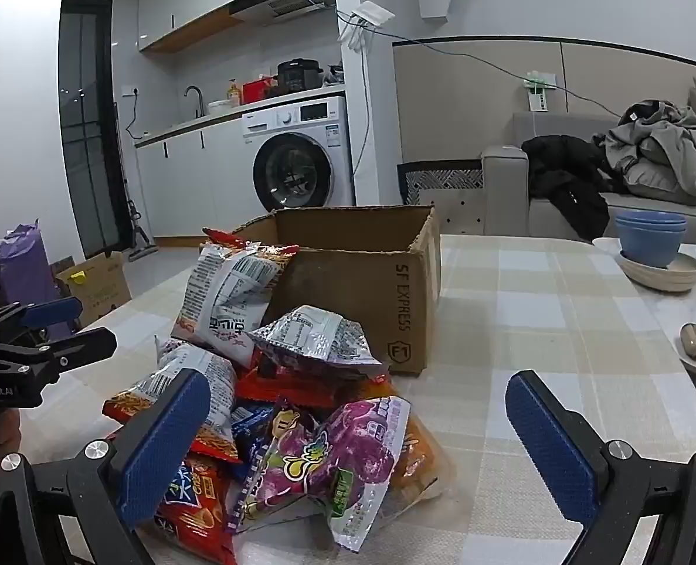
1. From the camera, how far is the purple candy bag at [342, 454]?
0.167 meters
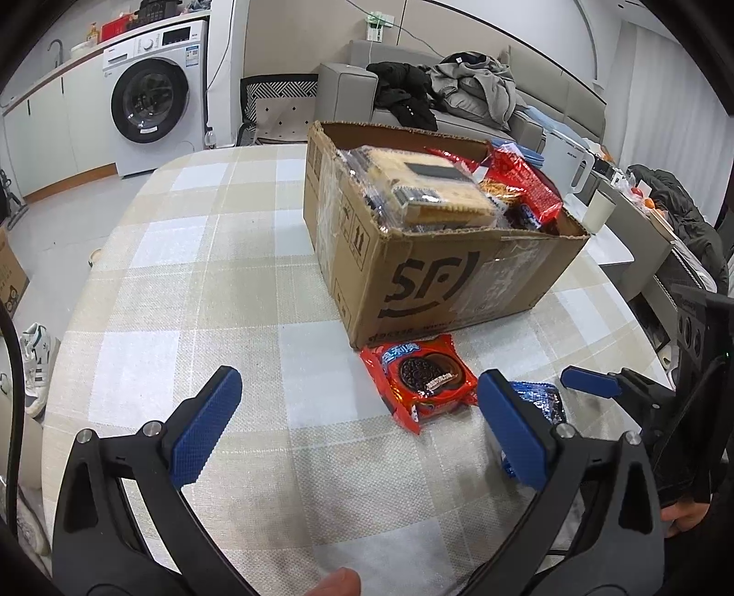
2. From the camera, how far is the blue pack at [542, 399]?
0.151 meters
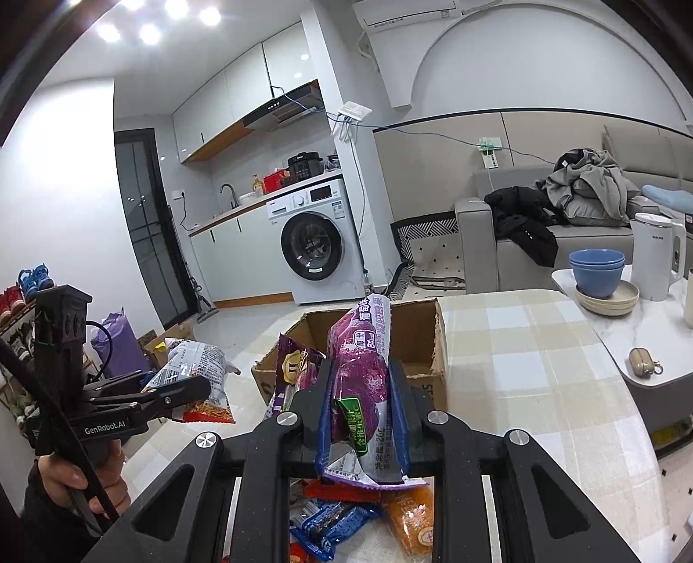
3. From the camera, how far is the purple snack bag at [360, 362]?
0.108 meters
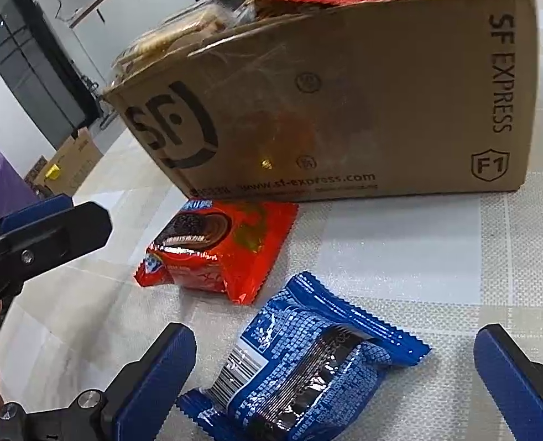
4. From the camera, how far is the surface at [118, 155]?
0.437 meters
